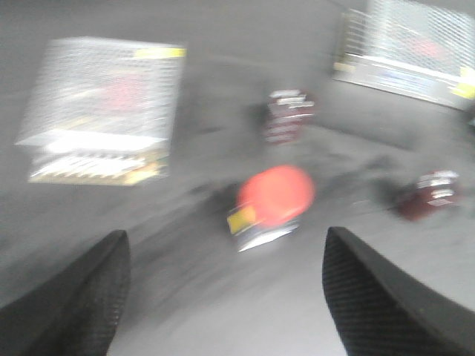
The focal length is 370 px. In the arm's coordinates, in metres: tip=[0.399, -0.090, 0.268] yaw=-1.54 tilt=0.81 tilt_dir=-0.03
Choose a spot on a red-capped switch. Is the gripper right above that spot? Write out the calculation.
Red-capped switch: pixel (276, 195)
Going straight down, the gripper lands at: (206, 297)
Offset right in the picture ≈ 0.042 m
Offset up in the picture ≈ 0.060 m
Picture right, in the arm's axes = (cos(yaw), sin(yaw)) = (cos(-1.54), sin(-1.54)) = (0.031, -1.000)
Picture up, in the arm's axes = (-sin(yaw), cos(yaw)) = (1.000, 0.031)
Move = offset right * picture right + offset up * picture up = 0.042 * (0.031, -1.000) + 0.060 * (1.000, 0.031) = (0.061, -0.040) m
Target = tip + move = (0.399, -0.090) + (0.061, -0.040) = (0.460, -0.130) m
Distance to move = sqrt(0.061^2 + (-0.040)^2) = 0.073 m
Lined up (within 0.02 m)? 0.073 >= 0.02, so no
